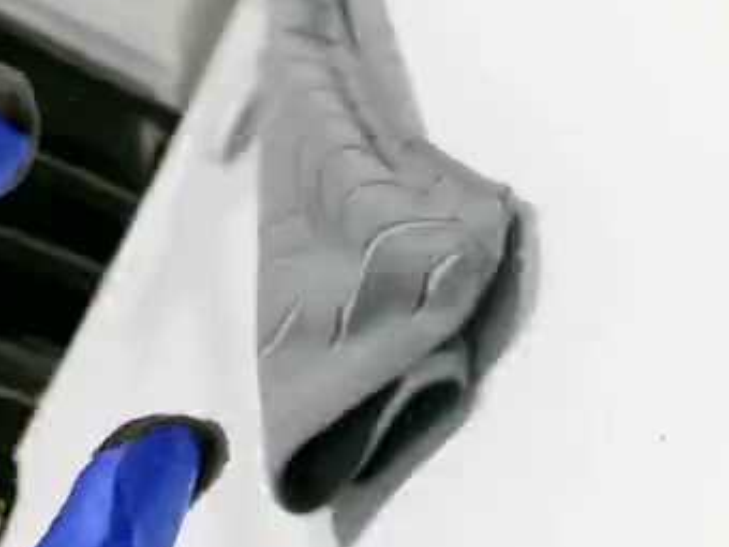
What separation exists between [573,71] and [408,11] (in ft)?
0.347

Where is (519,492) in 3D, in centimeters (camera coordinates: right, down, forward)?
(3.2, 4.6, 20.4)

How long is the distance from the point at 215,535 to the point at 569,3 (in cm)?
19.6

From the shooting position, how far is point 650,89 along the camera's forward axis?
0.222 meters

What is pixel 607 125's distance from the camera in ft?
0.753

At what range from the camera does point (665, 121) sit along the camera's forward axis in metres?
0.213

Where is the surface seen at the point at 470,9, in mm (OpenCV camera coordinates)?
(31, -79, 305)

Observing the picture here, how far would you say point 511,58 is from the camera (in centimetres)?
27.7

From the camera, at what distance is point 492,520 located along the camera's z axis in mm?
208

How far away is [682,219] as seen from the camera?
0.198 m

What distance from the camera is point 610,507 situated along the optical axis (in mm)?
183

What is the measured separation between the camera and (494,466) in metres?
0.214

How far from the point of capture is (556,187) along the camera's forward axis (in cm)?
23.6

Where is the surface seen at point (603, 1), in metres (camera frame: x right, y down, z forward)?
(0.058, -0.066, 0.252)

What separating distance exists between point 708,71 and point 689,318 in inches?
2.17
